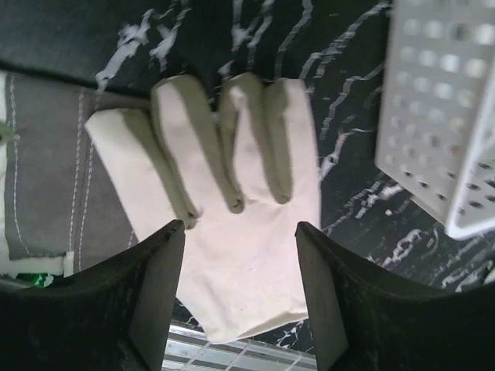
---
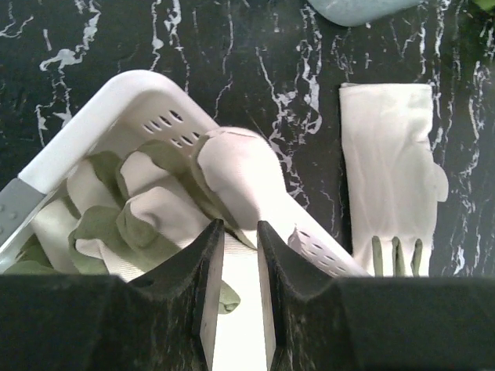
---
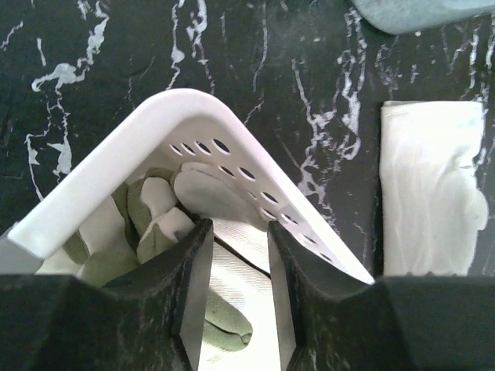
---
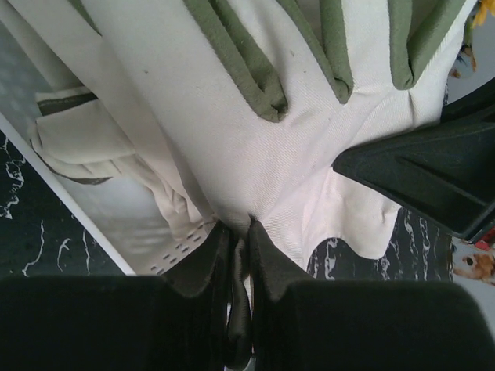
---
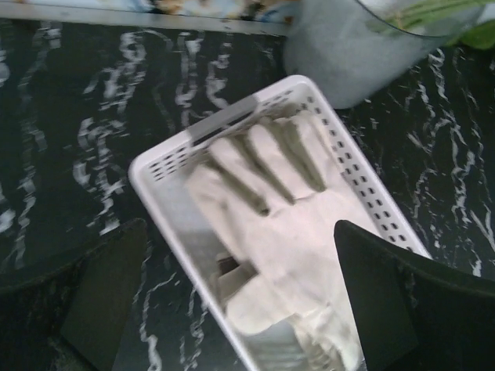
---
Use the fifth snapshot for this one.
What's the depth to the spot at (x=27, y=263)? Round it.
31 centimeters
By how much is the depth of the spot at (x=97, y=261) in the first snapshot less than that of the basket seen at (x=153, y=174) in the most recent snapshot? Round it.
10 centimeters
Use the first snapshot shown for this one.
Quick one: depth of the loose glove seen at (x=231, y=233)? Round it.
21 centimeters
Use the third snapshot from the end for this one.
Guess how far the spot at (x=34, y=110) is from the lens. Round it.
14 centimeters
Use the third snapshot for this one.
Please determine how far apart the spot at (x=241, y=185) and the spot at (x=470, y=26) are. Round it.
33 centimeters
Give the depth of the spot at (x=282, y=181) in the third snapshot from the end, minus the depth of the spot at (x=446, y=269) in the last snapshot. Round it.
3 centimeters
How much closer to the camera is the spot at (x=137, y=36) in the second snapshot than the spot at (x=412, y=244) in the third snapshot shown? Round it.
9 centimeters
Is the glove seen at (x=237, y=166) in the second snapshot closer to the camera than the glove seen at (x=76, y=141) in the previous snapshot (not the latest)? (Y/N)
Y
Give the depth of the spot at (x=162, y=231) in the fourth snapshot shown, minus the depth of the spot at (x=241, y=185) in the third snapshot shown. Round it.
17 centimeters
